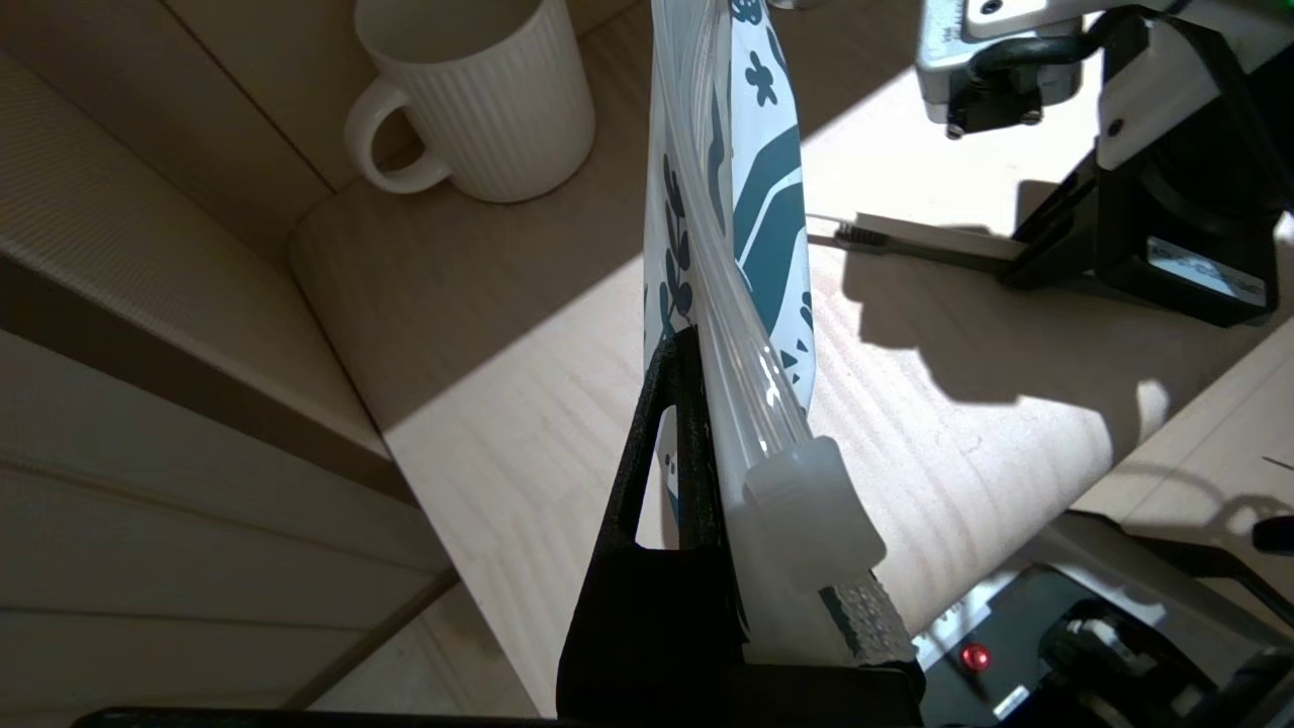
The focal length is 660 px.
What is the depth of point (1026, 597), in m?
0.714
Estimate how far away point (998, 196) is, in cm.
31.8
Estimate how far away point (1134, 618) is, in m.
0.689
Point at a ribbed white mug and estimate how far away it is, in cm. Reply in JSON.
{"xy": [485, 102], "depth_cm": 28.9}
